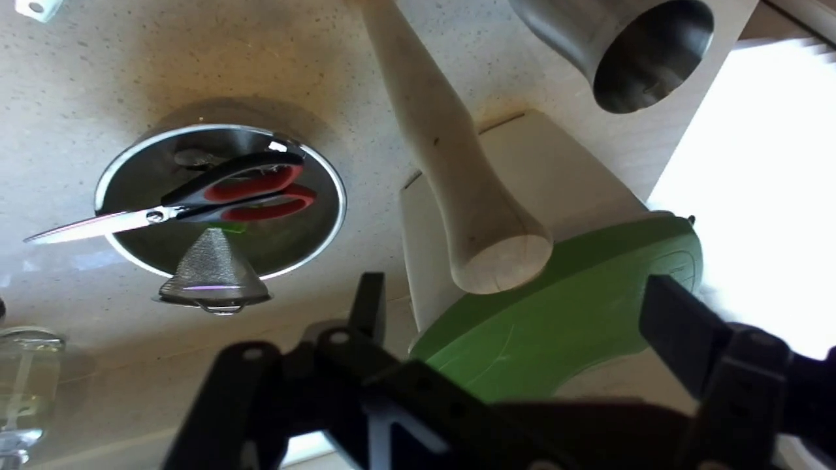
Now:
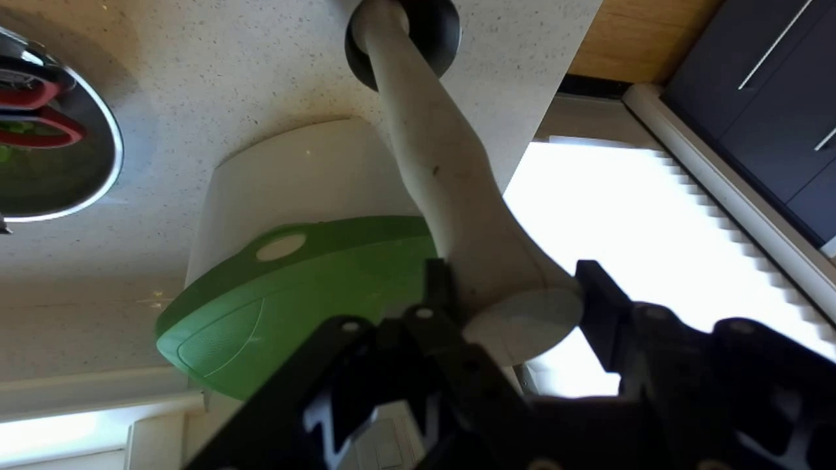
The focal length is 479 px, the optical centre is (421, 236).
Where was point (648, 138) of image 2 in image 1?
[791, 26]
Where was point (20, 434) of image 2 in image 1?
hidden
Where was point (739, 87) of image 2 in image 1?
out of view
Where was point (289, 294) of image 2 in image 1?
[535, 316]
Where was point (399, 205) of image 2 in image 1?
[624, 208]
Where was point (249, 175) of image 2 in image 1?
hidden
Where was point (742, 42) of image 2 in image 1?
out of view
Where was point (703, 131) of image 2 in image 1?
out of view
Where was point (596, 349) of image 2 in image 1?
on the gripper
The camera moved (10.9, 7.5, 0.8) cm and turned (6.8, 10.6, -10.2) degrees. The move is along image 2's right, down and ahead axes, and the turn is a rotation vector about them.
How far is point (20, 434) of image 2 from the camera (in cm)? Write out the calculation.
Match in image 1: hidden, so can't triangulate
Estimated depth ≈ 52.7 cm
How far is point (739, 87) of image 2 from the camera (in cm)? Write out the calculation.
Match in image 1: out of view, so can't triangulate
Estimated depth ≈ 155.0 cm
